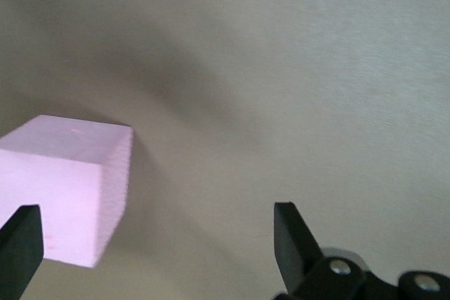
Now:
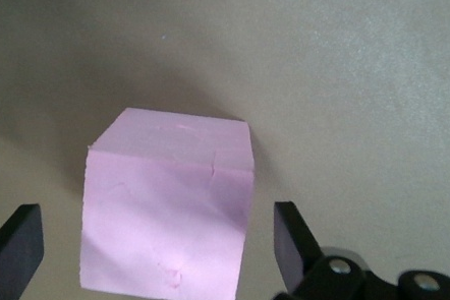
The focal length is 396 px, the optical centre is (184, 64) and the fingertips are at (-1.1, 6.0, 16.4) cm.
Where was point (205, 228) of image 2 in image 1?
[70, 204]
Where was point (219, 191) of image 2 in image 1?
[79, 178]
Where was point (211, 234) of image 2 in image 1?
[75, 209]
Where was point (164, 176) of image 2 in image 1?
[40, 167]
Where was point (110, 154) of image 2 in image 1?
[3, 150]
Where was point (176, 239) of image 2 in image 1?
[51, 213]
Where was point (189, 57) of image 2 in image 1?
[88, 76]
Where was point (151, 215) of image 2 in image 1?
[32, 195]
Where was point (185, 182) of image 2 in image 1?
[55, 171]
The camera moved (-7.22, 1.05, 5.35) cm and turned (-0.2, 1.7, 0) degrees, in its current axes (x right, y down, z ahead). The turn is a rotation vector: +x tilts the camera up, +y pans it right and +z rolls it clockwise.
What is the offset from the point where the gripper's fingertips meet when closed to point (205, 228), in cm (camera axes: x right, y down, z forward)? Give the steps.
Same point in image 1: (70, 204)
Lens distortion: small
Without the rotation = (70, 204) rotated by (0.2, -1.7, 0) degrees = (57, 204)
Shift in x = 57 - 205 = -148 px
Pixels from centre = 57 - 184 = -127 px
Depth = (focal length * move right - pixels from centre * move ahead) / shift = (396 * (-7.22) - (-127) * 5.35) / (-148) = (-2859.12 - (-679.45)) / (-148) = -2179.67 / (-148) = 14.7 cm
Right of the camera = (x - centre x) * depth / focal length = (205 - 184) * 14.7 / 396 = 0.8 cm
Down from the camera = (y - centre y) * depth / focal length = (228 - 64) * 14.7 / 396 = 6.1 cm
Offset = (right, down, depth) - fingertips = (0.8, 6.1, 14.7) - (-1.1, 6.0, 16.4) = (1.9, 0.1, -1.7) cm
Between the fingers? yes
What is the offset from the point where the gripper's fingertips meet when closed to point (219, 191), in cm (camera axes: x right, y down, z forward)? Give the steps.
Same point in image 1: (79, 178)
Lens distortion: small
Without the rotation = (79, 178) rotated by (0.2, -1.7, 0) degrees = (66, 177)
Shift in x = 66 - 219 = -153 px
Pixels from centre = 66 - 184 = -118 px
Depth = (focal length * move right - pixels from centre * move ahead) / shift = (396 * (-7.22) - (-118) * 5.35) / (-153) = (-2859.12 - (-631.3)) / (-153) = -2227.82 / (-153) = 14.6 cm
Right of the camera = (x - centre x) * depth / focal length = (219 - 184) * 14.6 / 396 = 1.3 cm
Down from the camera = (y - centre y) * depth / focal length = (191 - 64) * 14.6 / 396 = 4.7 cm
Offset = (right, down, depth) - fingertips = (1.3, 4.7, 14.6) - (-1.1, 6.0, 16.4) = (2.4, -1.3, -1.8) cm
Between the fingers? maybe
